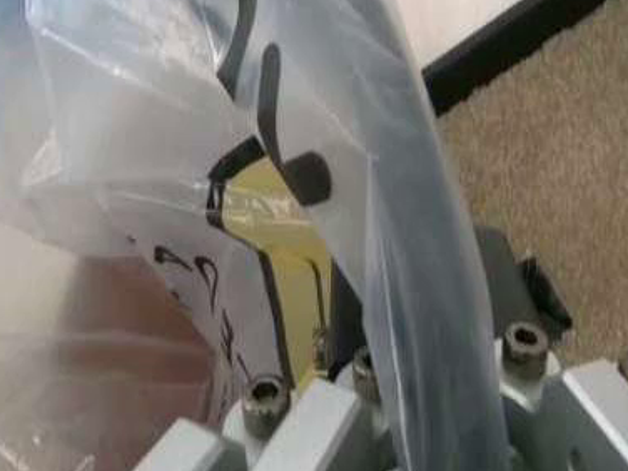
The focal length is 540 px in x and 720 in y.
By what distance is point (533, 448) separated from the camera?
8.8cm

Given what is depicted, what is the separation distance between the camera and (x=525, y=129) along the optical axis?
0.476m

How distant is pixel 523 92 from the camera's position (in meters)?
0.488

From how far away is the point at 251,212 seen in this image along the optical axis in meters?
0.139

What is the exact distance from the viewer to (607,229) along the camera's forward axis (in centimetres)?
41.2

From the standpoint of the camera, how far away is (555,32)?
482 mm

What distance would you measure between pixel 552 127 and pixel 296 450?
17.83 inches

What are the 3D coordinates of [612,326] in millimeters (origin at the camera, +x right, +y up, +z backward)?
(221, -51, -388)

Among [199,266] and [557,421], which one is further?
[199,266]

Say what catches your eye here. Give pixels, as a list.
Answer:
- bag (321, 129)

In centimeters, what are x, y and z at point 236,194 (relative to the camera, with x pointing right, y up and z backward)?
(-2.0, 0.8, -13.9)

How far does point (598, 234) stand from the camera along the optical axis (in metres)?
0.415

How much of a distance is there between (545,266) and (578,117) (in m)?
0.107

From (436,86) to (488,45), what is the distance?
0.054 metres

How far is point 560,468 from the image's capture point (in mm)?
81

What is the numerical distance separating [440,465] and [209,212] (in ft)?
0.276
